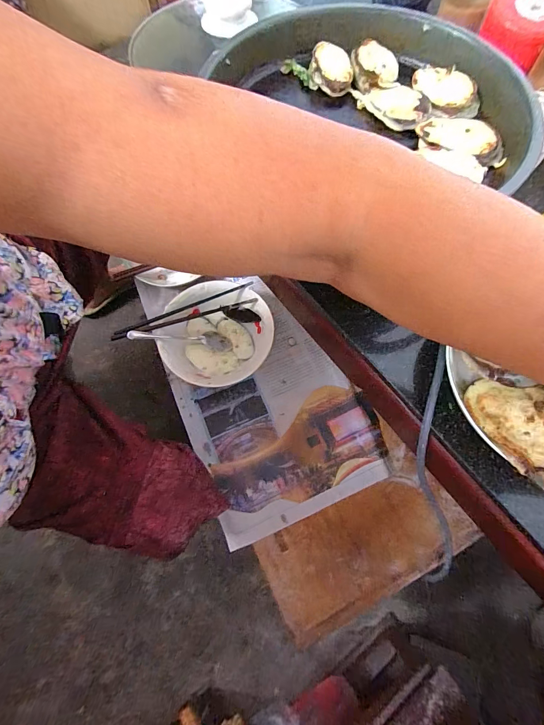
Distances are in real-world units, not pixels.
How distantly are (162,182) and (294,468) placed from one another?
46.5cm

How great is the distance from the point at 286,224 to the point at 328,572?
0.499 metres

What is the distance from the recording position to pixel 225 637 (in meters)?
0.653

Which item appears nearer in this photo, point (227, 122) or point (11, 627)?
point (227, 122)

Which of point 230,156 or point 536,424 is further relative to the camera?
point 536,424

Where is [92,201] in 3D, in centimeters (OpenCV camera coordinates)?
(-7.2, -6.5, 12.9)

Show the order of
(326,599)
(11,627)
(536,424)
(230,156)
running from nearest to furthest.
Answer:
(230,156) → (536,424) → (326,599) → (11,627)

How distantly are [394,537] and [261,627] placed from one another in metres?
0.382

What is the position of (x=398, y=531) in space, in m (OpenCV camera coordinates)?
(0.194, 0.258, 0.489)

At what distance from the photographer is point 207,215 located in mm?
136

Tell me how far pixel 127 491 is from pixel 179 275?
439mm

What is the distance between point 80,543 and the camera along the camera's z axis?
2.391ft

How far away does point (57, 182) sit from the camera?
0.122m

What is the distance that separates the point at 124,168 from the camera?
123 mm

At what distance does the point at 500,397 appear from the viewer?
0.889ft

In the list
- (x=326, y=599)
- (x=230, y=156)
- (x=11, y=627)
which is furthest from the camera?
(x=11, y=627)

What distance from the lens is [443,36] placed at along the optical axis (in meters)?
0.364

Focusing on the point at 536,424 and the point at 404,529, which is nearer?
the point at 536,424

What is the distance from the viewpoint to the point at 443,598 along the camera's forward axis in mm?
669

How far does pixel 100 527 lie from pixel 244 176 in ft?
1.187

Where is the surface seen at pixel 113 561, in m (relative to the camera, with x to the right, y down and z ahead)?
(-0.352, 0.442, 0.709)

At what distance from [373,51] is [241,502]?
626 millimetres

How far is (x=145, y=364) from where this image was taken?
0.863 metres
